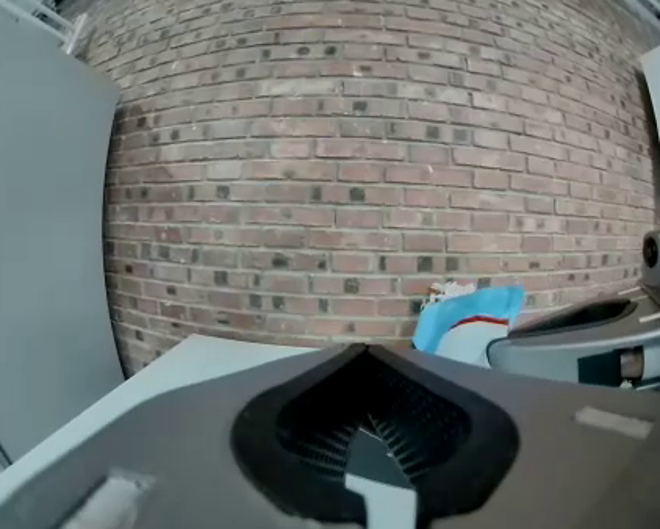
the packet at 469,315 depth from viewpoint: 0.129 m.
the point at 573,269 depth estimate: 0.526 m.
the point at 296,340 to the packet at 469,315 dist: 0.569 m.
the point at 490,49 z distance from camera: 0.429 m.
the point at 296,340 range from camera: 0.641 m.
